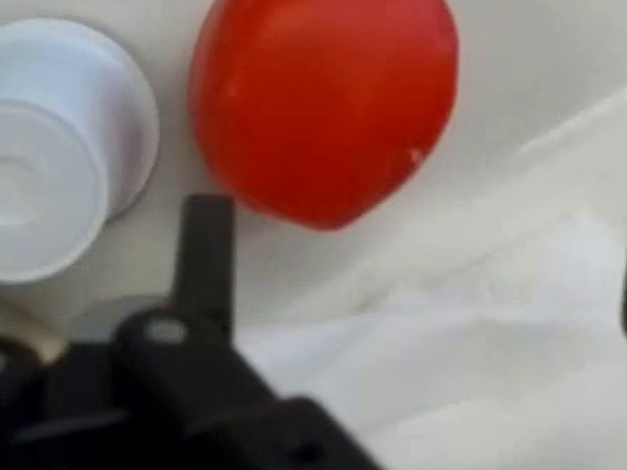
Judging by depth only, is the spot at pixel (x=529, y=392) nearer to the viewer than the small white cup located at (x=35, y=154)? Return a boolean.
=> false
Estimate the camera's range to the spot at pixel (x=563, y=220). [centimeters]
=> Around 27.0 cm.
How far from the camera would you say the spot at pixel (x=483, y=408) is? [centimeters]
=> It's about 23.9 cm away.
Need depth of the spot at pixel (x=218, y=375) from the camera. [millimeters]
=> 114 mm or so.
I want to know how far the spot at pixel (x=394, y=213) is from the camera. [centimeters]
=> 26.8 cm.
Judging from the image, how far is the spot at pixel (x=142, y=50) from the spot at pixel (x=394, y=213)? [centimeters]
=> Best guess: 6.9 cm.
